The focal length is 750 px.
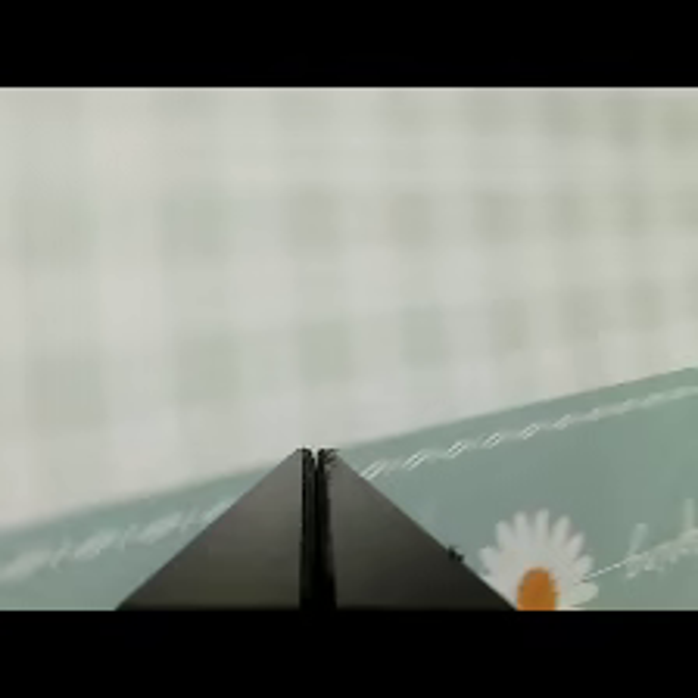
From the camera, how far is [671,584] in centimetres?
59.2

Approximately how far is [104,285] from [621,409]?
1.330 feet

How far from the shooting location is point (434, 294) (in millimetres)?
509

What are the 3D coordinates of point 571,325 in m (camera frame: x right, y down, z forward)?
(0.188, -0.027, 0.571)

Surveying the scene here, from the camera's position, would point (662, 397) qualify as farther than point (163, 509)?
Yes

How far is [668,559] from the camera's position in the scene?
59.3cm

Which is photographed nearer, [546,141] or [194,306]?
[194,306]

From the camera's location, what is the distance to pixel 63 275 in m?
0.39

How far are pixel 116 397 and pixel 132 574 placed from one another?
9.4cm

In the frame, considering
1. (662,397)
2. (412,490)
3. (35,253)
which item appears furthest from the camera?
(662,397)

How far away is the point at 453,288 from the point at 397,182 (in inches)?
3.23

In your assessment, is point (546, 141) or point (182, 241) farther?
point (546, 141)

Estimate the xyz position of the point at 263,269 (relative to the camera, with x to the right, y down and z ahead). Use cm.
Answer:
(-3.7, -5.5, 44.8)

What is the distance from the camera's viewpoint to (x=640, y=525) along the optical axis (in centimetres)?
58.3

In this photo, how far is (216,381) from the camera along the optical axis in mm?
427

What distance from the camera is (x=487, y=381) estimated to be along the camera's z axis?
0.53 m

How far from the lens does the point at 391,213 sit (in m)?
0.50

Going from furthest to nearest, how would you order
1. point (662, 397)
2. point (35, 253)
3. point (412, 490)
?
point (662, 397) → point (412, 490) → point (35, 253)

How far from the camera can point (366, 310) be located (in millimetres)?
480

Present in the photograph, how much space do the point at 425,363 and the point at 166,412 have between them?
0.589 feet

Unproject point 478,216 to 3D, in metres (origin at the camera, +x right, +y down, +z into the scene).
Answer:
(0.110, -0.104, 0.539)

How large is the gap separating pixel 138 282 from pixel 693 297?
1.590 feet

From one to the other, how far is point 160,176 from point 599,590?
16.74 inches
